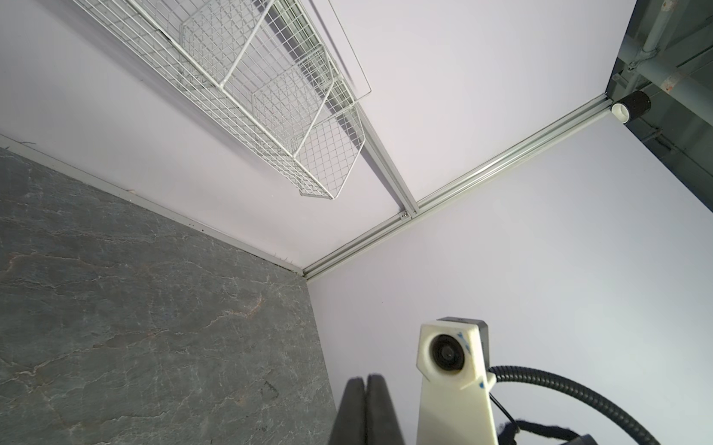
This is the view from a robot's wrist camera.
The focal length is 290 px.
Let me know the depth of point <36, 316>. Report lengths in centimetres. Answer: 32
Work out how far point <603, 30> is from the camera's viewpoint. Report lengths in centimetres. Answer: 57
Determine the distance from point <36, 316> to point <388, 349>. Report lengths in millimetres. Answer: 657
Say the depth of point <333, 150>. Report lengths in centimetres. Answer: 58
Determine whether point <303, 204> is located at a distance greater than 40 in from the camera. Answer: no
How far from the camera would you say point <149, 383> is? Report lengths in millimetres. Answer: 379
